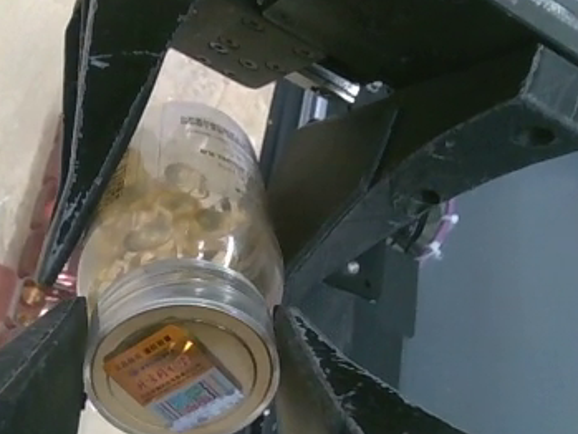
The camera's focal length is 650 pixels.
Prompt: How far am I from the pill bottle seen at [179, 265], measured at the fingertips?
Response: 20 millimeters

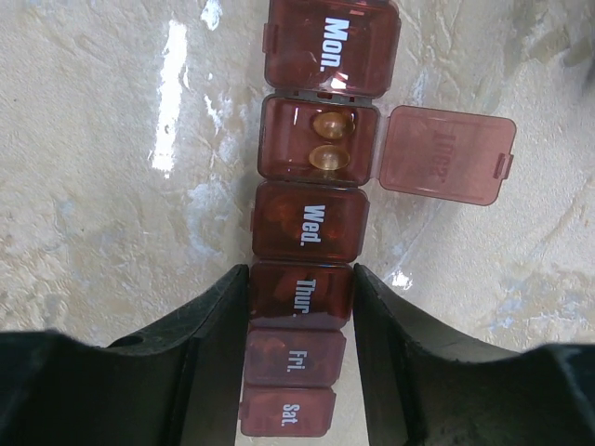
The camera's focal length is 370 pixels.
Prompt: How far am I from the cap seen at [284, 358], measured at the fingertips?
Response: 34 millimeters

